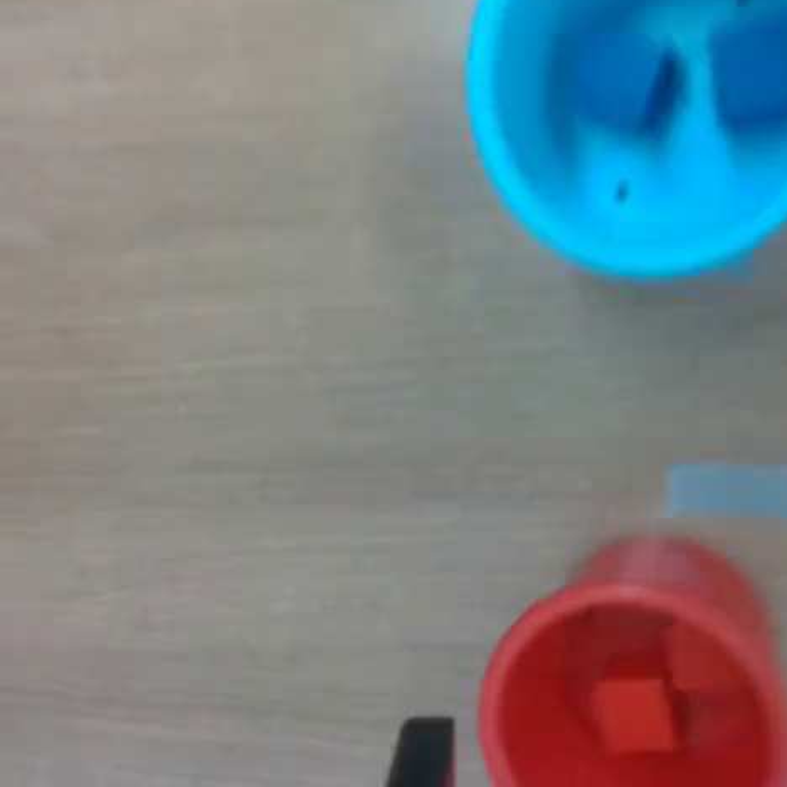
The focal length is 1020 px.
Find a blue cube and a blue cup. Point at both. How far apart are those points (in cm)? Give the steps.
Blue cube: at (623, 73), depth ~ 32.4 cm
Blue cup: at (678, 202), depth ~ 33.5 cm
Offset across the image ~ 4.3 cm
Depth offset = 33.5 - 32.4 = 1.1 cm
Straight-line distance = sqrt(offset across the image**2 + depth offset**2) = sqrt(4.3**2 + 1.1**2) = 4.4 cm
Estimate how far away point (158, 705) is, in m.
0.440
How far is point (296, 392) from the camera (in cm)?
39.4
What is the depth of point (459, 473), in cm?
38.5
